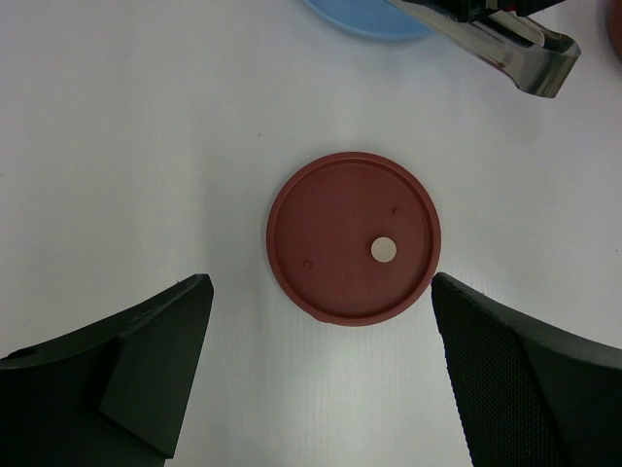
1. What's the z-distance of the blue plate seen at (365, 18) from the camera?
About 0.338m
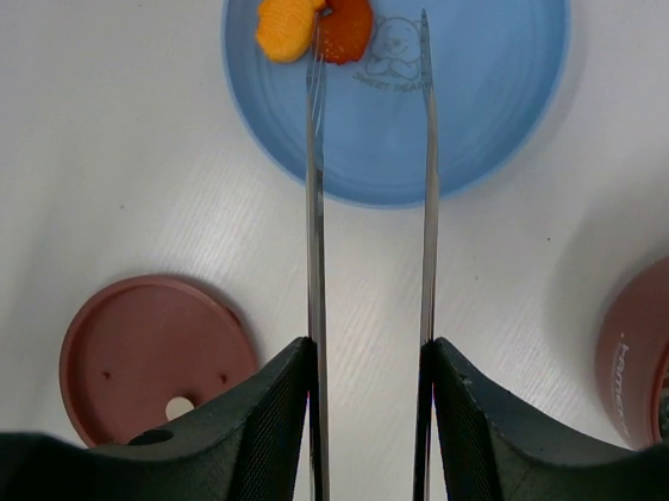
2. What's the z-distance of the blue plate seen at (498, 41) from the camera?
About 0.279m
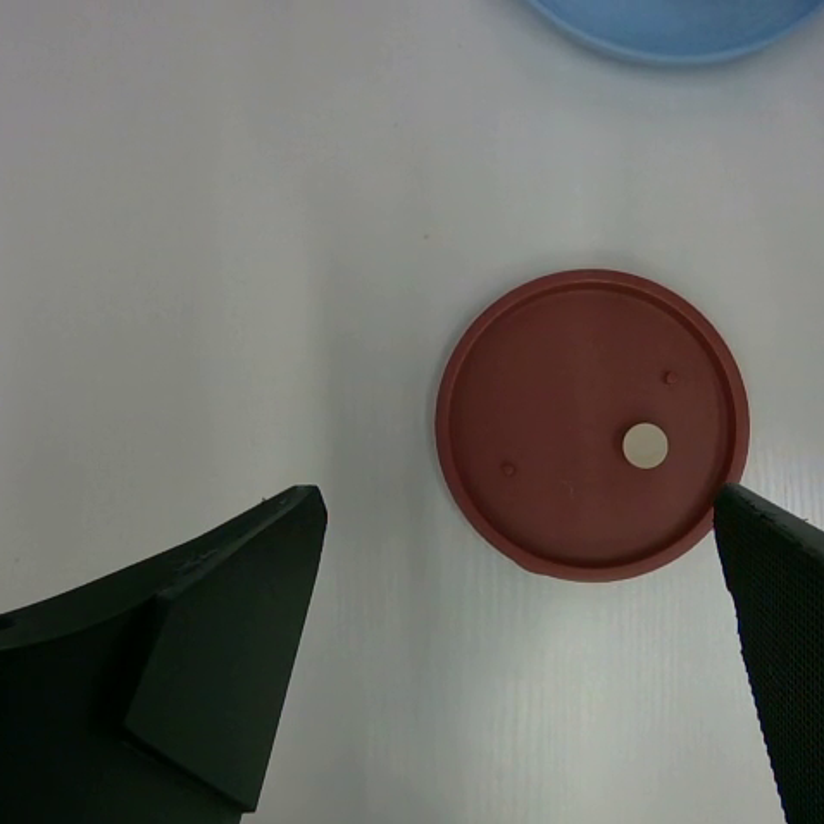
3. What's the z-distance of the red lid seen at (581, 357) from the camera?
About 0.319m
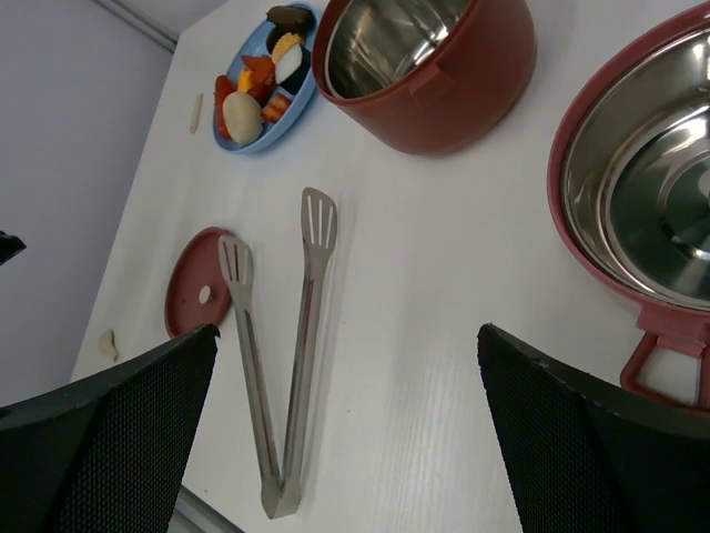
4. What's the z-distance of the lid seen at (198, 300) from the camera?
About 0.519m
